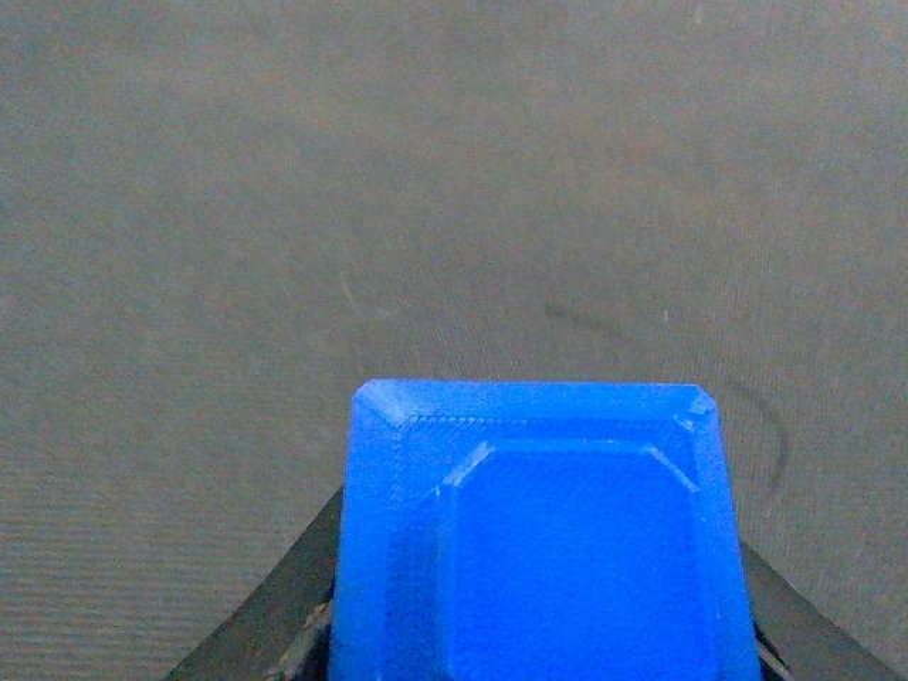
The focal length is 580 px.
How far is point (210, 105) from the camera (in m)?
0.322
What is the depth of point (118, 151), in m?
0.296
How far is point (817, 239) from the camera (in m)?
0.272
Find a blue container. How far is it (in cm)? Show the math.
Position in the image: (536, 531)
Edge pixels: (342, 530), (735, 530)
Apparent size = 735 − 342 = 393 px
Real size ≈ 4.4 cm
Depth = focal length × real size ÷ apparent size = 580 × 4.4 ÷ 393 = 6.5 cm
